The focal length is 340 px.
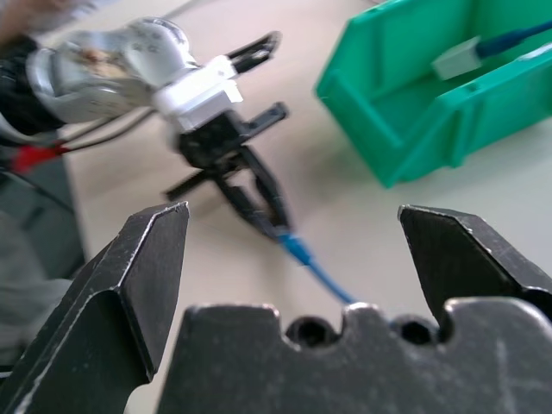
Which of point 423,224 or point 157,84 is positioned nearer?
point 423,224

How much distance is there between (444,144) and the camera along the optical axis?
222 millimetres

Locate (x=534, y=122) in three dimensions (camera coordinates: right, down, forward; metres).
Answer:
(0.188, -0.060, 0.241)

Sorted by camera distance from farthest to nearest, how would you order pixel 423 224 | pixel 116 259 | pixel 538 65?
pixel 538 65 → pixel 423 224 → pixel 116 259

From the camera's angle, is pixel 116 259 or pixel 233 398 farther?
pixel 116 259

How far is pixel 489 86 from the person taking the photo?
0.621 feet

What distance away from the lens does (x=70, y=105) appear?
26.0 cm

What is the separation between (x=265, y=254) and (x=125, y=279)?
0.18m

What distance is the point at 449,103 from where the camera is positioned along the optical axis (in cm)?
19.0

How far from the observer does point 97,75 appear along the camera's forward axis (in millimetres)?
243

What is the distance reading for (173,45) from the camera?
229 mm

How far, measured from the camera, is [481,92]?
0.619 ft

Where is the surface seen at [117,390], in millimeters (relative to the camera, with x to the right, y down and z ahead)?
(-29, 35, 64)

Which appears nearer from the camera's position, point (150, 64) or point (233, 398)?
point (233, 398)

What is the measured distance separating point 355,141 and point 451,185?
0.243ft

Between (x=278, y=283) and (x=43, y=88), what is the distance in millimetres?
226

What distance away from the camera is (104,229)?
0.988ft

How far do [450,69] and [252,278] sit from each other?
0.23m

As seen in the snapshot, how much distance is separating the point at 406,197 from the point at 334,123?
0.09 metres

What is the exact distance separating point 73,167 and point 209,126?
0.673 feet

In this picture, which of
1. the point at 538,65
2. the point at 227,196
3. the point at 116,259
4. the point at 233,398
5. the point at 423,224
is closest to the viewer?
the point at 233,398

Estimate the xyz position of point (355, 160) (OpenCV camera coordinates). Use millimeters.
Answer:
(68, -36, 276)

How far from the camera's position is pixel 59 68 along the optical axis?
0.25m
